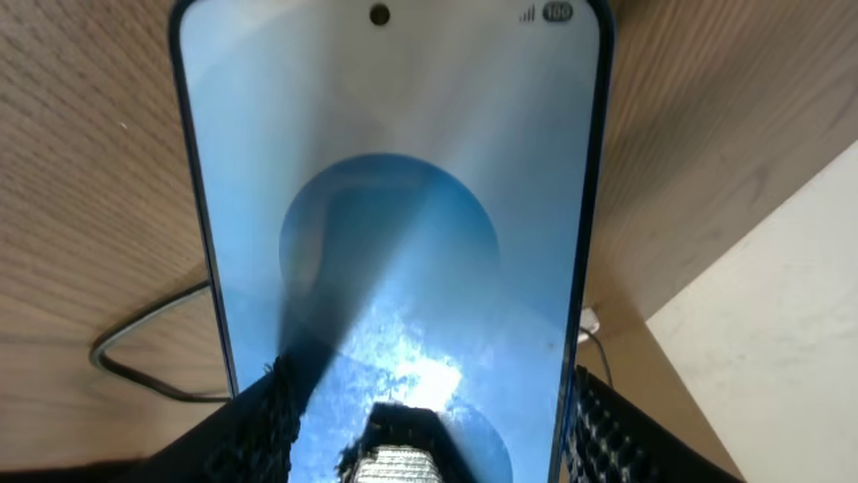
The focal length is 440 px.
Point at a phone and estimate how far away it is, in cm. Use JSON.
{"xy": [394, 118], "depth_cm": 7.6}
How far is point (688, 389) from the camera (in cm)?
88.4
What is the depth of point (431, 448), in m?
0.095
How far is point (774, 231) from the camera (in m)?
0.504
